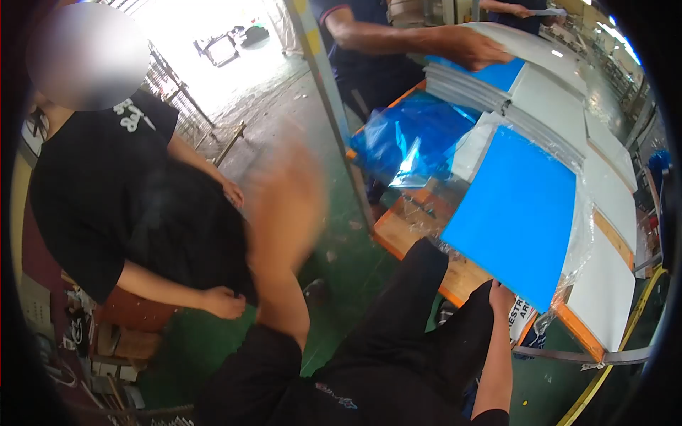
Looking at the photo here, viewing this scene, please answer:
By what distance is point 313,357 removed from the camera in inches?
38.48

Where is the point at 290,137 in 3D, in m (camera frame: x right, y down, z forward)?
(-0.482, -0.731, 1.805)

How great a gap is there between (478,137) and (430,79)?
0.266m

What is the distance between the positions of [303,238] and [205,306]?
0.411 meters

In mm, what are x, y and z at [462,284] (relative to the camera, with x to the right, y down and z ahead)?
(536, 296, 847)

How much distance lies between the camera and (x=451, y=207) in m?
0.399

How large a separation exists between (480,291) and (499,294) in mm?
92

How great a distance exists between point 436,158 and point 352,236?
0.871 m

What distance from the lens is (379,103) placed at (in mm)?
750

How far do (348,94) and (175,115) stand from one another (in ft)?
1.977

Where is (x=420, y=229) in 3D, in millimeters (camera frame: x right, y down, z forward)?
(158, 21, 431)

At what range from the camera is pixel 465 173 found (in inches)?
14.75

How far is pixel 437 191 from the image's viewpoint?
43.4cm

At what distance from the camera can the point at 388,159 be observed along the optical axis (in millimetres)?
505

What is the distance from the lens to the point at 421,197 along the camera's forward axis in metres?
0.439

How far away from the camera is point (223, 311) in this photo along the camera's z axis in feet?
1.443

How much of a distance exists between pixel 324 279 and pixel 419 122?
0.890m

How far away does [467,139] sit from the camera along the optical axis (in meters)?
0.399
